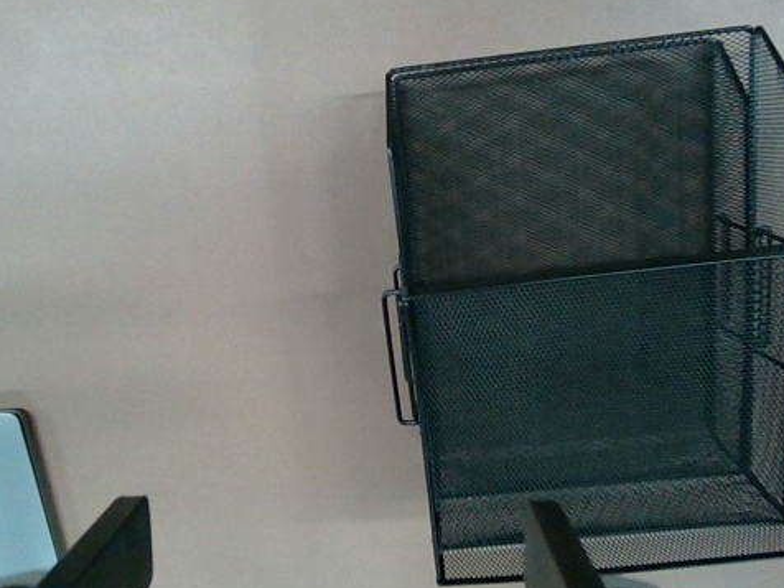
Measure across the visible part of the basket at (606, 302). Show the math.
Real size ~ 36.9 cm
Edges: (581, 46), (638, 568)
Size in the image = sqrt((638 - 581)**2 + (568 - 46)**2) = 525 px
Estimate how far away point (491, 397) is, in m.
0.544
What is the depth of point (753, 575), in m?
0.577
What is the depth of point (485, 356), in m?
0.536
